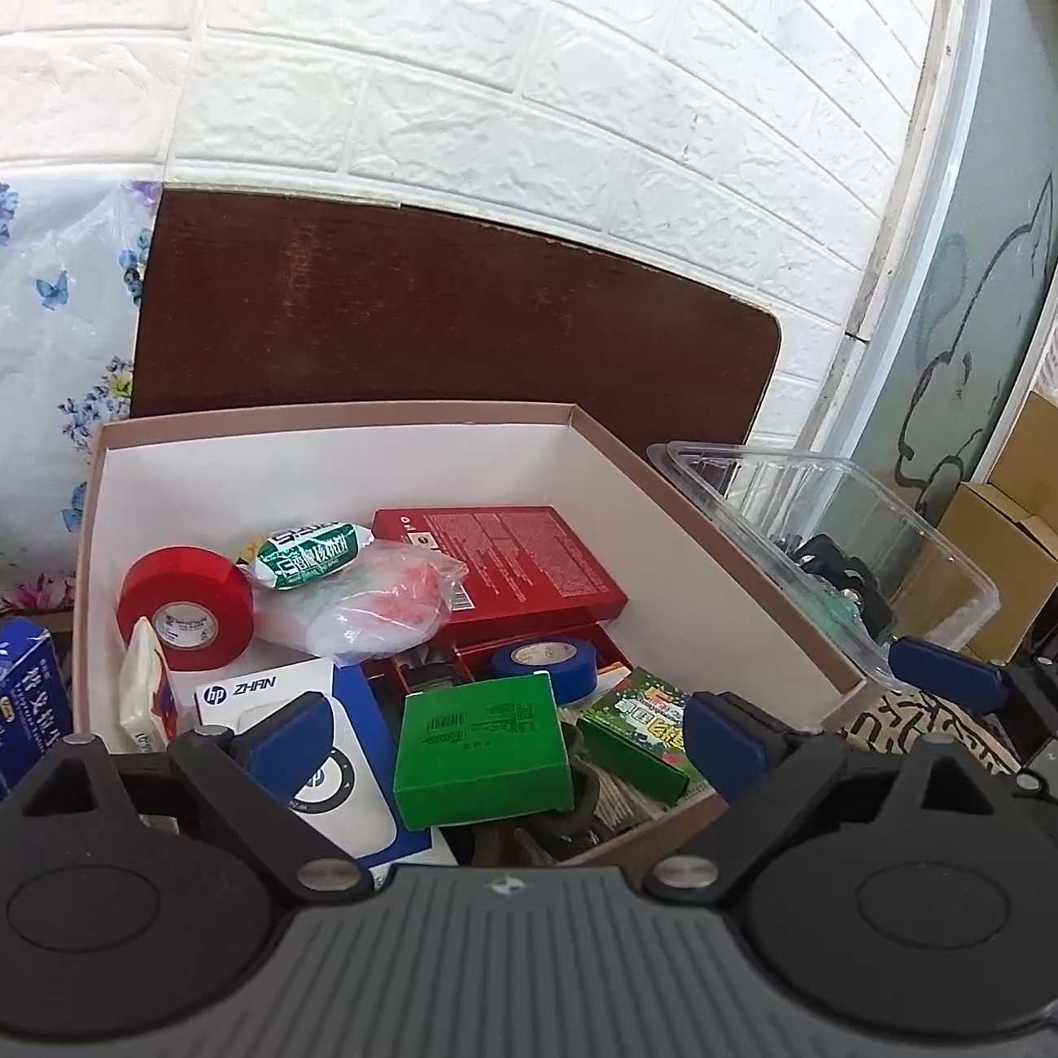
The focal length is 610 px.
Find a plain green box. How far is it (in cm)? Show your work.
Position in the image: (480, 751)
Edges: (396, 763), (562, 739)
Size in pixels = √((562 - 396)² + (763 - 739)²) = 168 px
Actual size ≈ 5.9 cm
Distance from the camera = focal length · actual size / size in pixels = 610 · 5.9 / 168 = 21.4 cm
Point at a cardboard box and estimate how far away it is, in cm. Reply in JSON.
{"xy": [209, 479], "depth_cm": 30.1}
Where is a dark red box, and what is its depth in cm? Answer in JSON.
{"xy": [535, 578], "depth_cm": 36.4}
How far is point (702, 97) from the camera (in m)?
0.35
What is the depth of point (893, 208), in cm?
51.3
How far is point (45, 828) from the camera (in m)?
0.05
